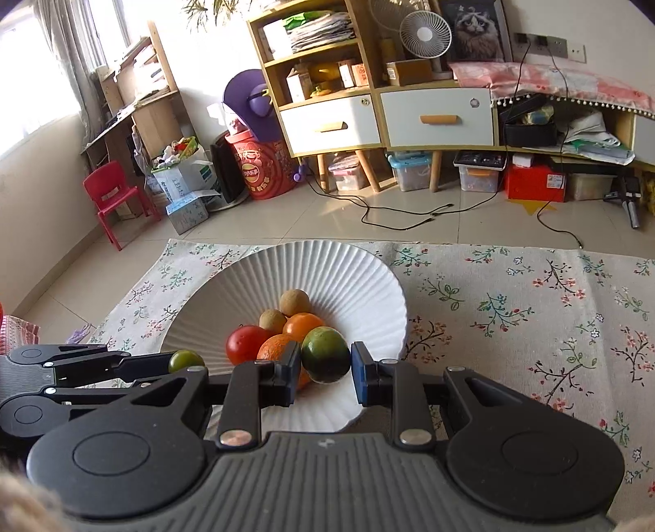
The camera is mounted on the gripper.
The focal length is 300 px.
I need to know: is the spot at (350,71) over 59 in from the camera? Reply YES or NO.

NO

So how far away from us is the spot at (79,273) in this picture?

~59.4 in

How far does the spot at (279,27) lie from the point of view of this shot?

~31.0 in

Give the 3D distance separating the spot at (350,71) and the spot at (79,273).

~76.0 in

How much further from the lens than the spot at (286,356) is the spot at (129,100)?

~58.0 in

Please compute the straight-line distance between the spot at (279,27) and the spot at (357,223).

~30.6 in

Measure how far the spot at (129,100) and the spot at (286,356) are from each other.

~95.7 in

